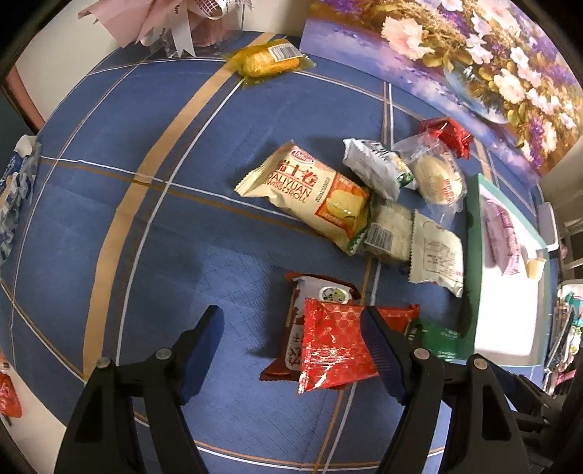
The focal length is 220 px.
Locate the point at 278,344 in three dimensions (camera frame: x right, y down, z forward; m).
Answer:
(-0.009, 0.070, 0.156)

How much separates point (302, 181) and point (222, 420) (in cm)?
19.5

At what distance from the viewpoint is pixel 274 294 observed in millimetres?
165

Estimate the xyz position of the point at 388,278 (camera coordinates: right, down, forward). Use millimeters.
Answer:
(85, 24, 181)

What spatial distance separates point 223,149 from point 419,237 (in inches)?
7.66

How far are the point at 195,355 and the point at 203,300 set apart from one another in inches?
3.40

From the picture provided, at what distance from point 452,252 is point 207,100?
1.011 feet

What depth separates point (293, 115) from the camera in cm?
21.3

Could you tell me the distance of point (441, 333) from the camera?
0.141 meters

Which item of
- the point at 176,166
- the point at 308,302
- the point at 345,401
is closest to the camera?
the point at 308,302

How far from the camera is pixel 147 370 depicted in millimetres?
60

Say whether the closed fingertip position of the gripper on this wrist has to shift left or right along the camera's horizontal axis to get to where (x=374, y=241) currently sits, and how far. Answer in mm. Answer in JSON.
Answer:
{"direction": "right", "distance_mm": 64}

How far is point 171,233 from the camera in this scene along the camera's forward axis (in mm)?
165

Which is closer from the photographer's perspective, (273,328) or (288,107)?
(273,328)

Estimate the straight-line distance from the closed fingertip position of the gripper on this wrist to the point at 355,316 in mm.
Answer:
43

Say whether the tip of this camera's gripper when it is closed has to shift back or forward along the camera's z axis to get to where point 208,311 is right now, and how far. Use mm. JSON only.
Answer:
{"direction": "back", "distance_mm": 27}

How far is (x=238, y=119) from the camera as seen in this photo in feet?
0.663

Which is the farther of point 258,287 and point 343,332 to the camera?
point 258,287

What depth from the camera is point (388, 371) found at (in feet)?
0.248

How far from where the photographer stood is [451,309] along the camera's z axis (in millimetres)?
182

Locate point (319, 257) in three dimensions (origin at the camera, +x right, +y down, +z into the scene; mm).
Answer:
(23, 6, 177)

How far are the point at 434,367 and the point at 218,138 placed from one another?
238mm

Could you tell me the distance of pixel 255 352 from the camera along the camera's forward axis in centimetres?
15.2

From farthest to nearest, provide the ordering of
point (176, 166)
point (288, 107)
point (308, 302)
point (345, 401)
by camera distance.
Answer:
1. point (288, 107)
2. point (176, 166)
3. point (345, 401)
4. point (308, 302)

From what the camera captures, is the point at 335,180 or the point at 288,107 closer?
the point at 335,180

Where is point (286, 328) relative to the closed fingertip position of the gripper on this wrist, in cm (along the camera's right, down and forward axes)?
(-0.3, 2.2, 2.5)

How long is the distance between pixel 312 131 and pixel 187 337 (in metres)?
0.216
